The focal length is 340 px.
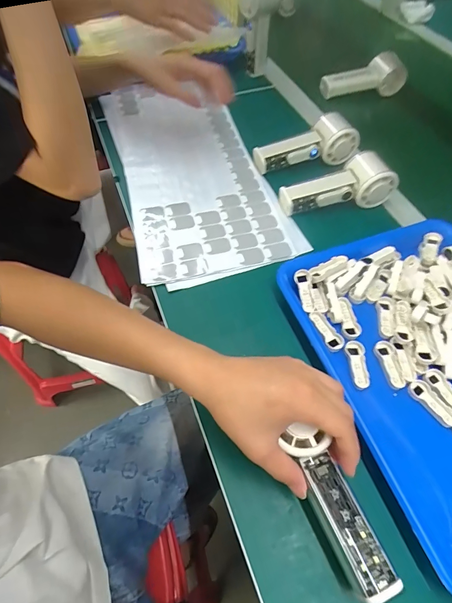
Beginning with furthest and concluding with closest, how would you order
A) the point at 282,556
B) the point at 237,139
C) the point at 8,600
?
the point at 237,139, the point at 8,600, the point at 282,556

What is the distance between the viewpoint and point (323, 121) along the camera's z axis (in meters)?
0.52

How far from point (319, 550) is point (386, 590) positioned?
0.196 ft

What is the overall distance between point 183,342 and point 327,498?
0.17 meters

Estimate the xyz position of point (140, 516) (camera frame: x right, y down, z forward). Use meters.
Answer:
(-0.114, 0.288, 0.459)

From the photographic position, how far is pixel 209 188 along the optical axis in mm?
522

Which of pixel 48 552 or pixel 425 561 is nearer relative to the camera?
pixel 425 561

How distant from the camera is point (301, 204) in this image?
0.47m

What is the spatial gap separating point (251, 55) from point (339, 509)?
0.73 meters

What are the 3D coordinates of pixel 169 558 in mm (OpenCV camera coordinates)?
(-88, 402, 539)

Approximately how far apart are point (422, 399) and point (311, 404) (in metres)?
0.17

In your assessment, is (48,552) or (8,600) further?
(48,552)

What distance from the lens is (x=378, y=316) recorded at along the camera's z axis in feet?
1.29

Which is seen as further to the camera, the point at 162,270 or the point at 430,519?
the point at 162,270

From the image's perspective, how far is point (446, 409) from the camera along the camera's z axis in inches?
13.21

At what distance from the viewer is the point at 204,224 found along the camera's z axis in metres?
0.47

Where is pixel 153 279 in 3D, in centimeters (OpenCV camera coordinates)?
(-8.9, -2.7, 41.9)

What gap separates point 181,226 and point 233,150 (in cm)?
17.8

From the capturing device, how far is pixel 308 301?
1.305 ft

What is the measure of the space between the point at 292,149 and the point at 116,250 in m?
0.97

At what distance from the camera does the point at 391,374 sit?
355mm

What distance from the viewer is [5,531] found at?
37.1 cm

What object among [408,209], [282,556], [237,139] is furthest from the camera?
[237,139]
